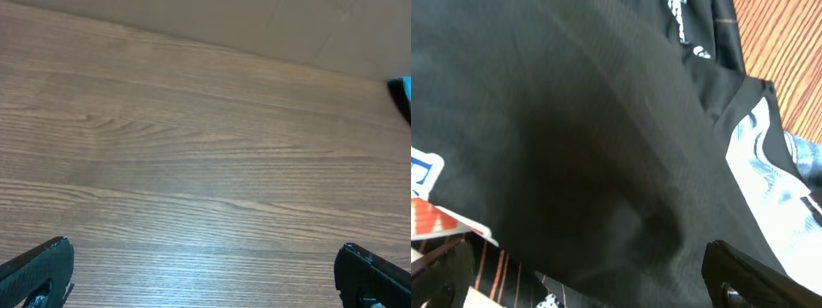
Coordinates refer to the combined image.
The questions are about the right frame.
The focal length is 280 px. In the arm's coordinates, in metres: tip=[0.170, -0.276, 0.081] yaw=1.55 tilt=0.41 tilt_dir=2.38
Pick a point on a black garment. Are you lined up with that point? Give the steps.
Black garment: at (573, 128)
Spot straight below the gripper: (581, 244)
Gap right in the picture ~ -0.001 m
Gap up in the picture ~ 0.042 m
Picture right, in the arm's axes = (cos(yaw), sin(yaw)) = (cos(1.55), sin(1.55)) = (0.021, 1.000)
Picture up, in the arm's axes = (-sin(yaw), cos(yaw)) = (-1.000, 0.021)
Move = gap right * picture right + gap up * picture up = -0.001 * (0.021, 1.000) + 0.042 * (-1.000, 0.021) = (-0.042, 0.000) m
New position = tip + move = (0.170, -0.276) + (-0.042, 0.000) = (0.128, -0.276) m
Length of the move = sqrt((-0.042)**2 + 0.000**2) = 0.042 m
Lined up (within 0.02 m)? 0.042 >= 0.02, so no
